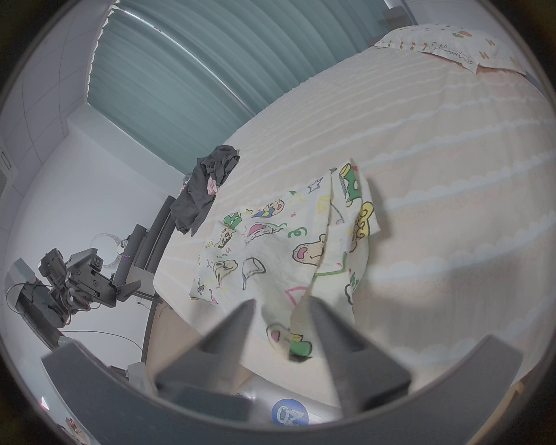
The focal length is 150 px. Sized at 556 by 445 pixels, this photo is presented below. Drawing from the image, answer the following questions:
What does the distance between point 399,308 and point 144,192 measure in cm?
288.1

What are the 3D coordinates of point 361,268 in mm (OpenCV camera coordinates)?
(76, 41, 122)

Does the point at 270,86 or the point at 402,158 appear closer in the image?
the point at 402,158

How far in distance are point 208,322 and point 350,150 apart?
41.3 cm

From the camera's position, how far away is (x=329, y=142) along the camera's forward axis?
272 mm

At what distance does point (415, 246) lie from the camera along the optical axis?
0.366 feet

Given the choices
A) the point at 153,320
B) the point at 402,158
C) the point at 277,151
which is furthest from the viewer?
the point at 153,320

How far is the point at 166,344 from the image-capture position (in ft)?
3.77

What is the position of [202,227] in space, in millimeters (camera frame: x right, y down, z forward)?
(-266, 16, 501)

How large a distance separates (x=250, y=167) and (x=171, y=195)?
2.26 metres

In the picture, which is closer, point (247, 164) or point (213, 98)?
point (247, 164)

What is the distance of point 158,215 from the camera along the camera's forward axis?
6.181ft

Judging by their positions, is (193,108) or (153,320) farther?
(153,320)

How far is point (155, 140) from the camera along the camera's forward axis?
1658 mm

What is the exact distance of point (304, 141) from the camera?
1.103 feet

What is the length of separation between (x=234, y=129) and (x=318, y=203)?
5.943 ft

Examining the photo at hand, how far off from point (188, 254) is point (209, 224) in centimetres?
14.3

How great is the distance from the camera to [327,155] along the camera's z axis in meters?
0.26

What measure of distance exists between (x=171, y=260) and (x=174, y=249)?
0.201 feet

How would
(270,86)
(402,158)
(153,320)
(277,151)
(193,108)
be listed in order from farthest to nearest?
(153,320) > (193,108) > (270,86) > (277,151) > (402,158)

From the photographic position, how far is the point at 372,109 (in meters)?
0.24

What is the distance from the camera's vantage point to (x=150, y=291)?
161.9 cm

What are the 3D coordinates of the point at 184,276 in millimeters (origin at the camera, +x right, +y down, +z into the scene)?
(-293, 167, 414)
